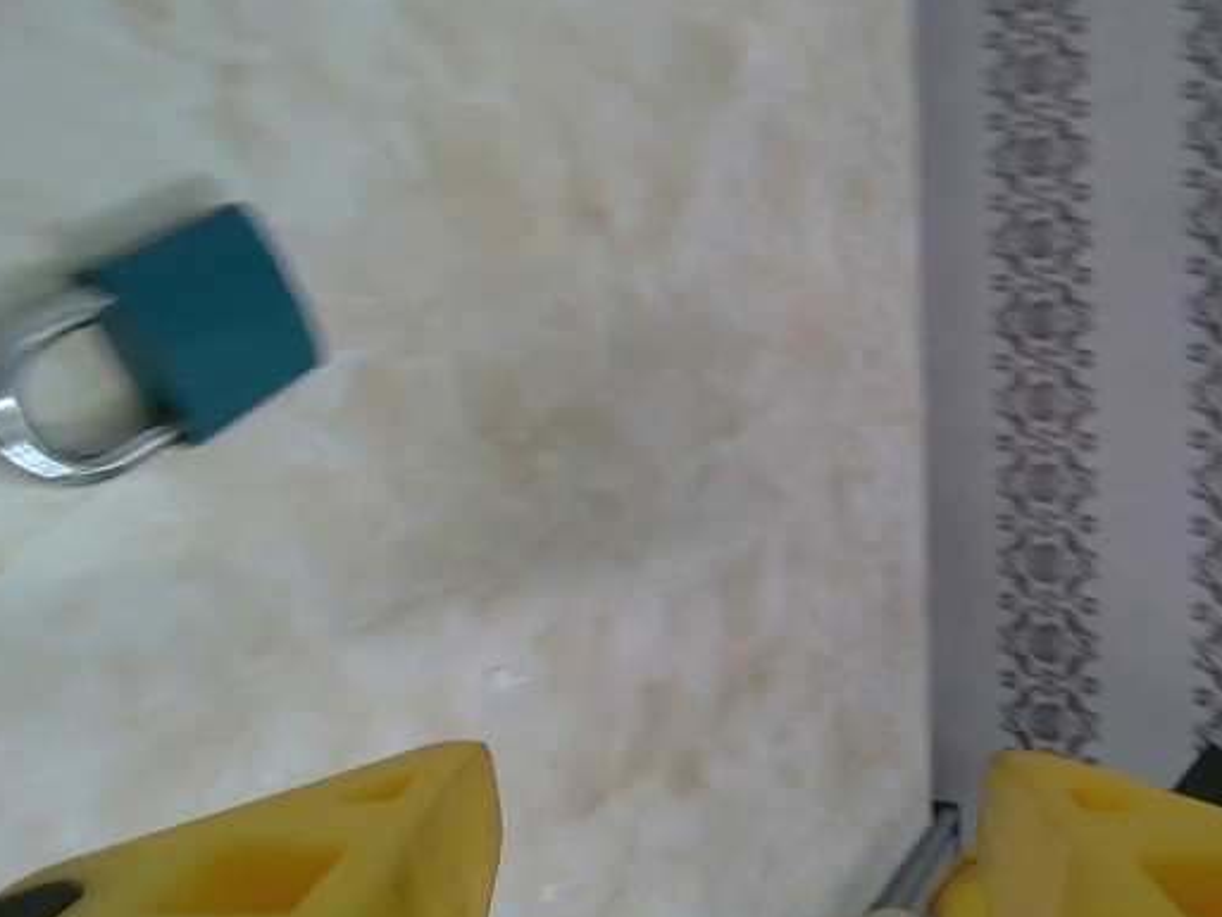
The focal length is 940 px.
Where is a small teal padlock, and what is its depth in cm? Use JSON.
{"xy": [201, 313], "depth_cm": 17.7}
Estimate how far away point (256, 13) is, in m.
0.203
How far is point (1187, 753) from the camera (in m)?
0.653
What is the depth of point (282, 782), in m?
0.207
